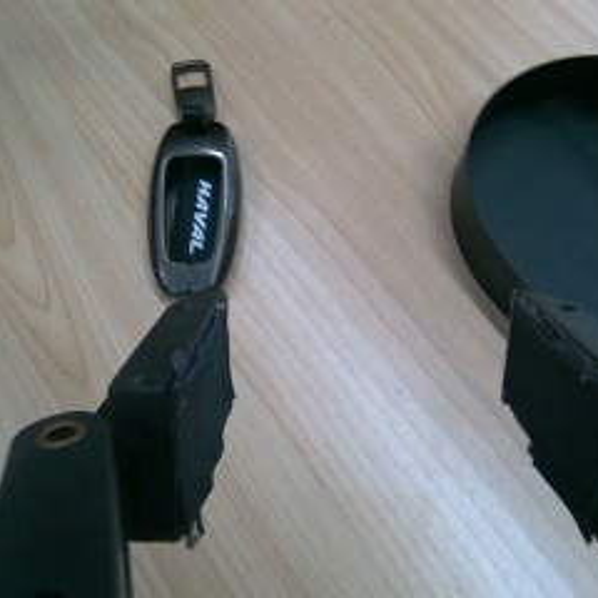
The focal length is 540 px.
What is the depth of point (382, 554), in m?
0.205
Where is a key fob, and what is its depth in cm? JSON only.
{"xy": [193, 203], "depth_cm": 24.4}
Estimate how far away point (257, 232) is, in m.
0.257
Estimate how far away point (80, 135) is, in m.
0.276
